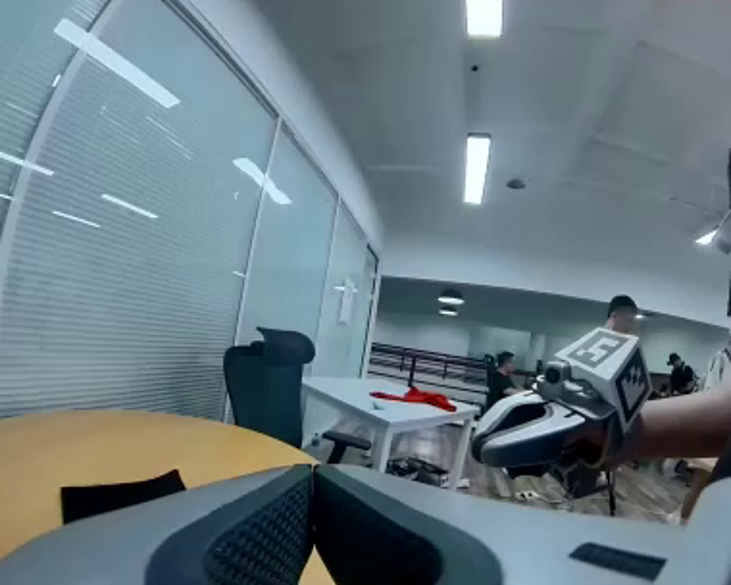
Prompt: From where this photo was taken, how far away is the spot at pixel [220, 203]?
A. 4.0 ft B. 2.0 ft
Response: A

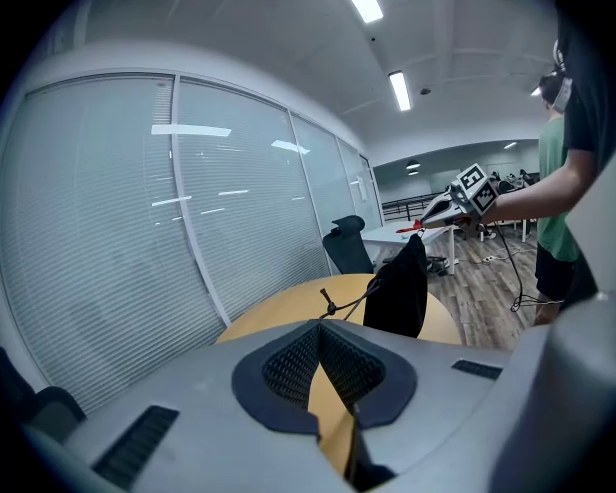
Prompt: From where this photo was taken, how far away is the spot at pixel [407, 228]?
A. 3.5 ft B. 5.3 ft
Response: B

